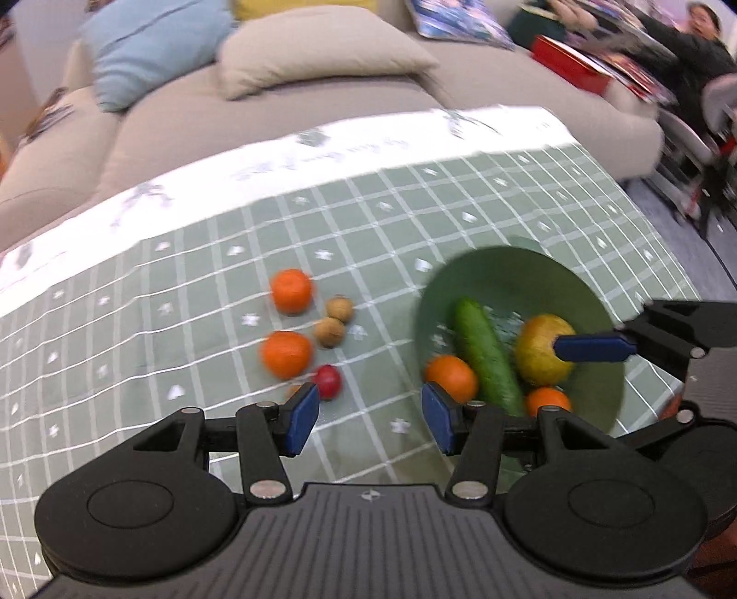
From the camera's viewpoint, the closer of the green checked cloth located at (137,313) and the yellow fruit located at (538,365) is the yellow fruit.
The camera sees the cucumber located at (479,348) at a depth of 27.9 centimeters.
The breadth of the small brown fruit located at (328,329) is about 2.7 centimeters.
